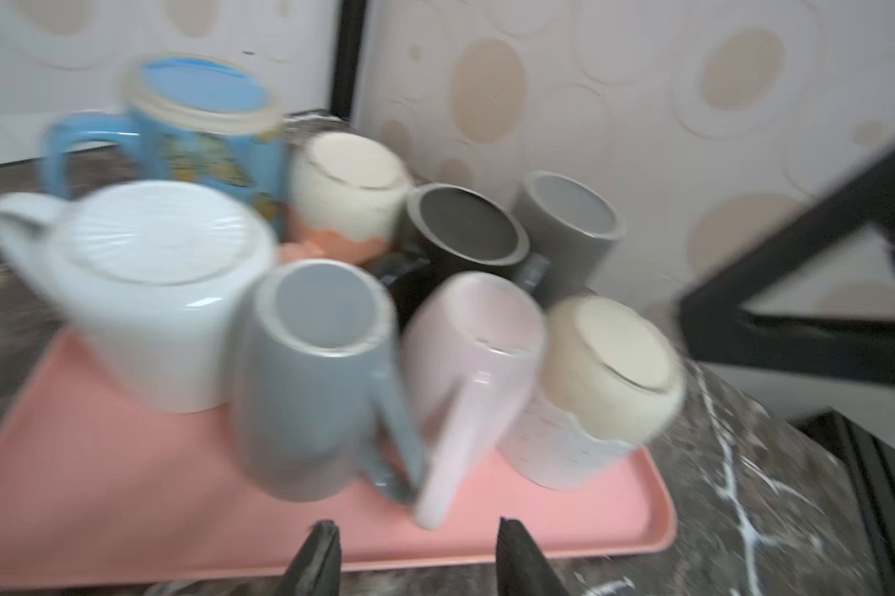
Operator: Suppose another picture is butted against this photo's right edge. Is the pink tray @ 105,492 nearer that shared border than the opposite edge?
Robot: No.
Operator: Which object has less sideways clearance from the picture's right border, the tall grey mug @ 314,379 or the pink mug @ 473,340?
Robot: The pink mug.
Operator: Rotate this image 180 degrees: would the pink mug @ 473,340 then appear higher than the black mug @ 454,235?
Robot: Yes.
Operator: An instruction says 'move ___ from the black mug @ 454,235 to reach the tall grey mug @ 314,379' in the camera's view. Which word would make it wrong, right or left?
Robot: Right.
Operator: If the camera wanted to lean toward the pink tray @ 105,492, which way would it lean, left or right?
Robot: Left.
